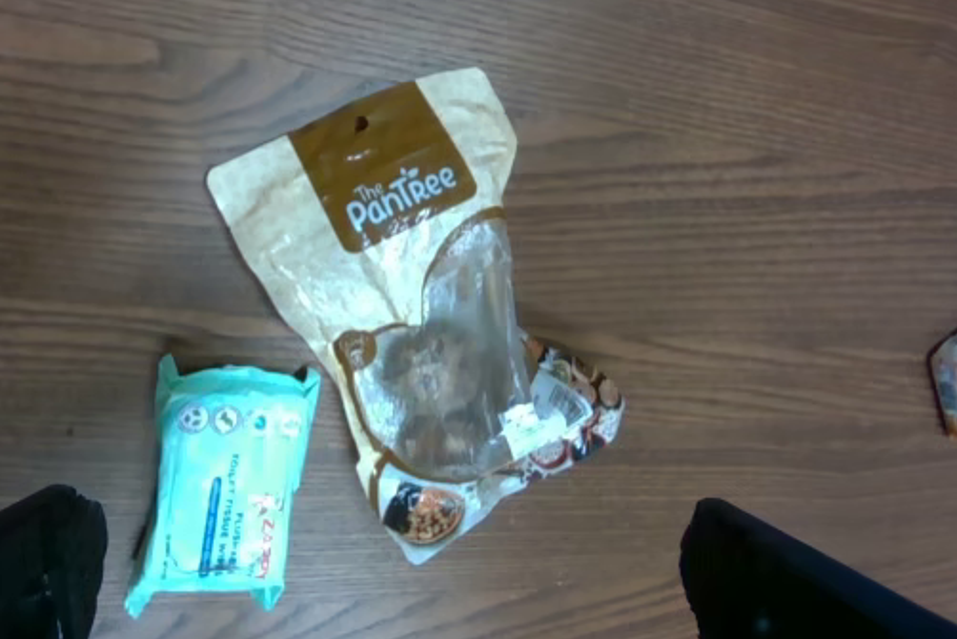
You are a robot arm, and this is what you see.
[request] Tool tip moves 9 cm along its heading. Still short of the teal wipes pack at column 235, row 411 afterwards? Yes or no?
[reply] Yes.
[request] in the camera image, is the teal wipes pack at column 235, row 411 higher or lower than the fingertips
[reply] Higher.
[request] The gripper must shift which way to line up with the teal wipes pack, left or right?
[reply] Left.
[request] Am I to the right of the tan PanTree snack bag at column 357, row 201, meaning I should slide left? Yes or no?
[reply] Yes.
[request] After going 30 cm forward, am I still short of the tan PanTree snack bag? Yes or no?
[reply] No.
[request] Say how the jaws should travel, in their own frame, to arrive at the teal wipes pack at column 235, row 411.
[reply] Left 7.2 cm, then down 10.2 cm, then forward 17.1 cm.
